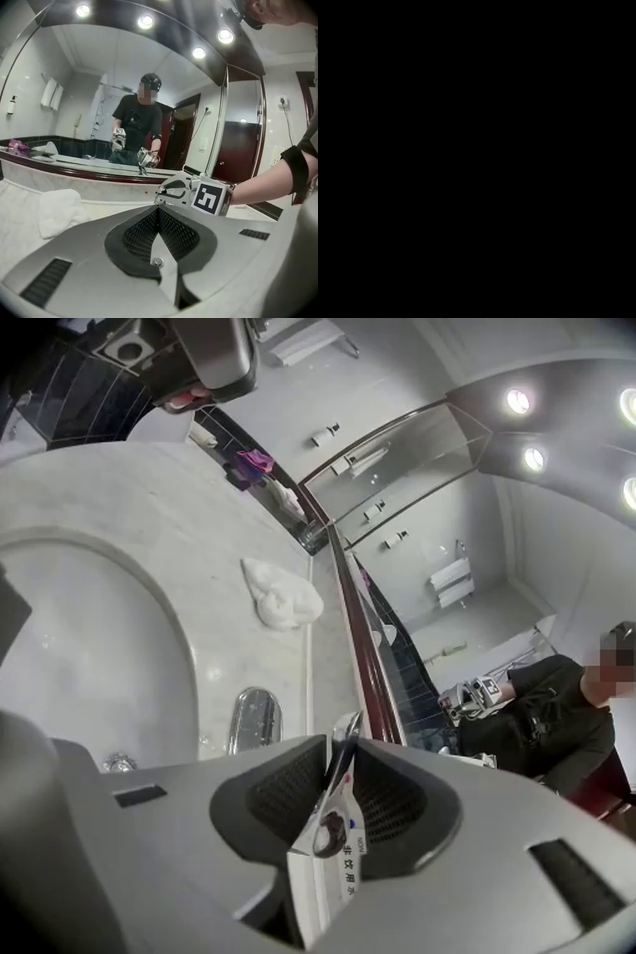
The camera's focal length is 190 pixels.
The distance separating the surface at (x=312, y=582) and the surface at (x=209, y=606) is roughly thirty-eight centimetres.
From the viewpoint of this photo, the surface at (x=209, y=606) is twenty-four centimetres away.
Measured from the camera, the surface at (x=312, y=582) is fifty-eight centimetres away.
